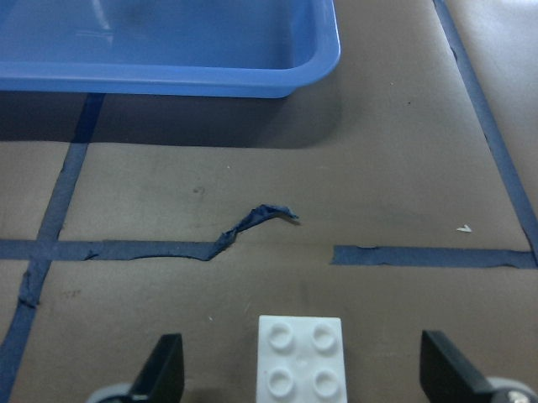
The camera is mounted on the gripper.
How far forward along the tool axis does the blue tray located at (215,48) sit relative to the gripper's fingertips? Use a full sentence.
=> The remaining forward travel before the fingers are even with the blue tray located at (215,48) is 0.121 metres.
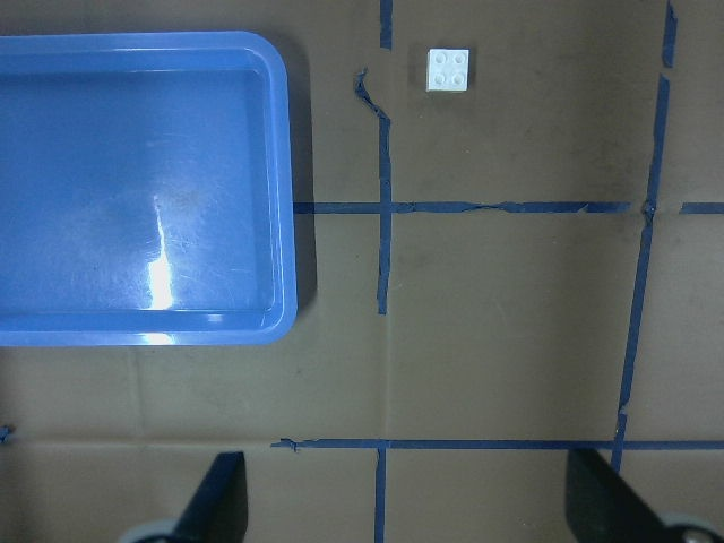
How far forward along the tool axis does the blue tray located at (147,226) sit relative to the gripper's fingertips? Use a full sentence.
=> The remaining forward travel before the fingers are even with the blue tray located at (147,226) is 0.332 metres.
